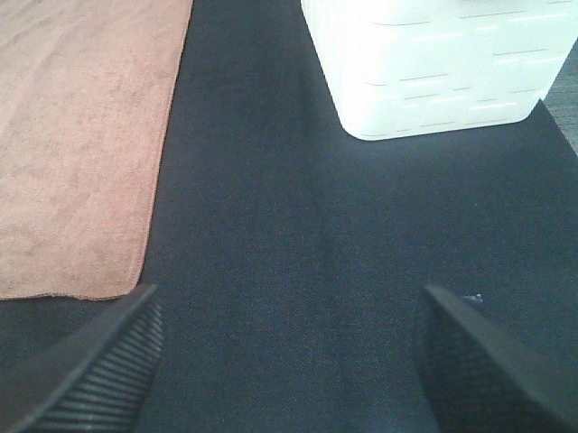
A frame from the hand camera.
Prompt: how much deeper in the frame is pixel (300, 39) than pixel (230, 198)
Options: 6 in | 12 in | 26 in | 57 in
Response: 6 in

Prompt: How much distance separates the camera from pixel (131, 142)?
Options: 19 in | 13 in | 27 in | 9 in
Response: 19 in

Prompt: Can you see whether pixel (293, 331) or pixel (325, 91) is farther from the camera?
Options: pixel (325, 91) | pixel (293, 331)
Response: pixel (325, 91)

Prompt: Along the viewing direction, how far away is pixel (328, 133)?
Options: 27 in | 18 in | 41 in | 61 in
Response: 18 in

